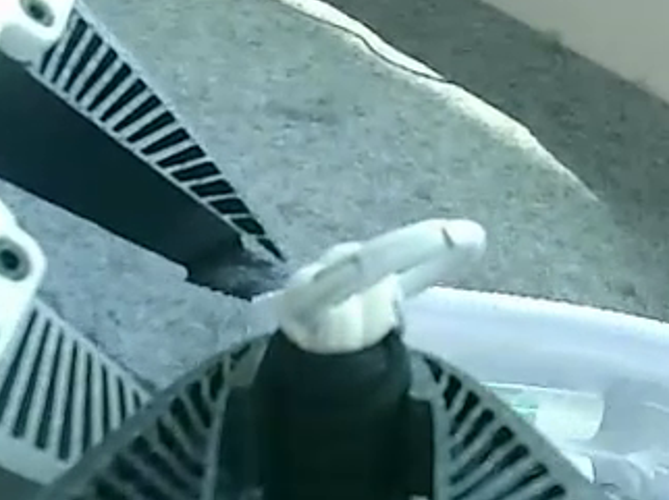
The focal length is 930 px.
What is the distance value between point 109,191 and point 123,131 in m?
0.01

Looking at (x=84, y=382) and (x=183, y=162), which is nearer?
(x=84, y=382)

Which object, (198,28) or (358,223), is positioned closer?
(358,223)

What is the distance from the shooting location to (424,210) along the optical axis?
42.2cm

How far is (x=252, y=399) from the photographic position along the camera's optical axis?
116mm

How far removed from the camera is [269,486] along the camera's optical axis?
116 millimetres

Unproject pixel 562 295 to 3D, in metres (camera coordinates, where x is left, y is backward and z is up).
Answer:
(-0.097, -0.395, -0.019)

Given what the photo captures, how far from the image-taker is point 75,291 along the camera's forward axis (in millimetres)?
363

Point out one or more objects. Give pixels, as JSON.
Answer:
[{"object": "pouch", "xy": [559, 413]}]

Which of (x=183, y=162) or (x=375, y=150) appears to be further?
(x=375, y=150)

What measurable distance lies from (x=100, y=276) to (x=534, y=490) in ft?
0.98

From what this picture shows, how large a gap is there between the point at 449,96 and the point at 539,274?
0.13 metres

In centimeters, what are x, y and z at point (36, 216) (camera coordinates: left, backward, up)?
(12.1, -39.0, 1.4)

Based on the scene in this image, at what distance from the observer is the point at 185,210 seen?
0.536ft

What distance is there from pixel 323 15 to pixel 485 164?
0.494 feet

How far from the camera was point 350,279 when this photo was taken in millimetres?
112

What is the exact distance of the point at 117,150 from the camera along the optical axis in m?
0.15

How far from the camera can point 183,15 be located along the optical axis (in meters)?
0.52
